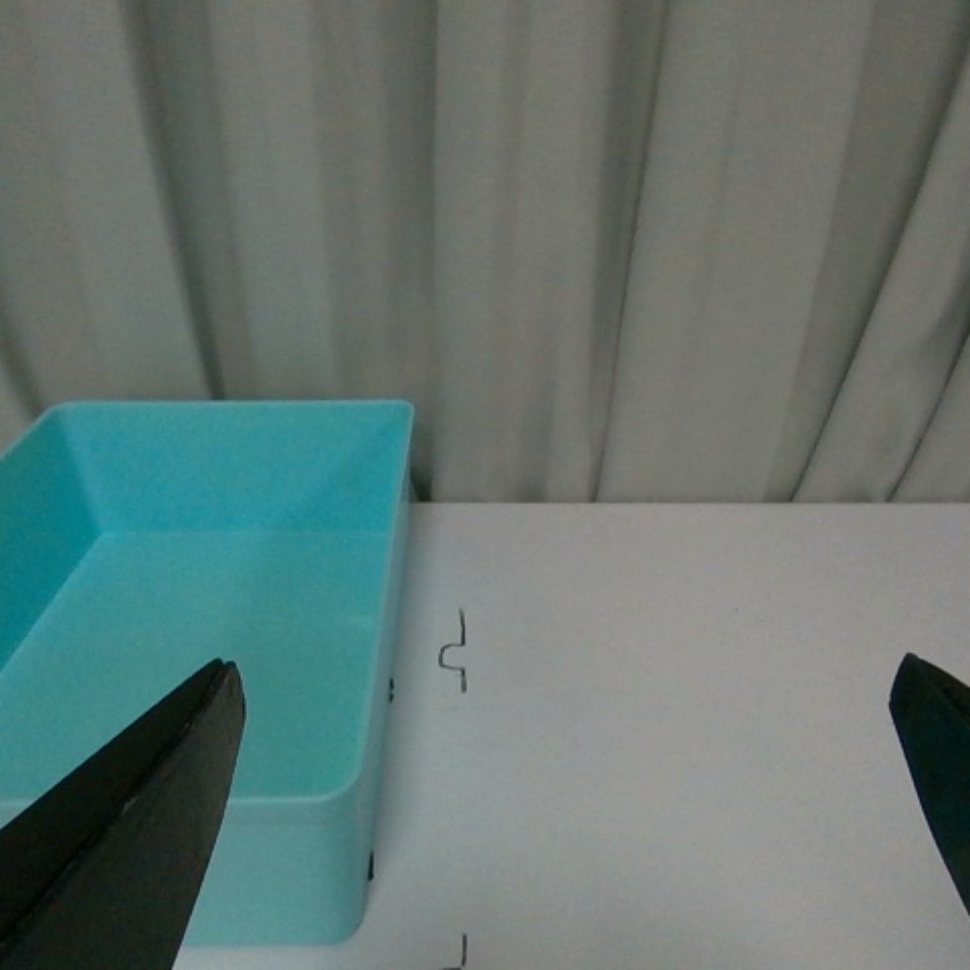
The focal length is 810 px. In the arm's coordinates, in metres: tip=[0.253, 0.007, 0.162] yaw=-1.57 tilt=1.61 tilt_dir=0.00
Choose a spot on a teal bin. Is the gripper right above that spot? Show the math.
Teal bin: pixel (380, 667)
Where the gripper would land: below the image
Error right in the image ≈ -0.049 m
Error up in the image ≈ 0.199 m
Image right, in the arm's axes = (cos(yaw), sin(yaw)) = (cos(-1.57), sin(-1.57)) = (0.001, -1.000)
Image up, in the arm's axes = (-sin(yaw), cos(yaw)) = (1.000, 0.001)
Move = error right × image right + error up × image up = -0.049 × (0.001, -1.000) + 0.199 × (1.000, 0.001) = (0.199, 0.049) m
New position = tip + move = (0.253, 0.007) + (0.199, 0.049) = (0.452, 0.056) m
Length of the move = √(0.199² + 0.049²) = 0.205 m
Lined up (within 0.02 m)? 0.205 ≥ 0.02, so no
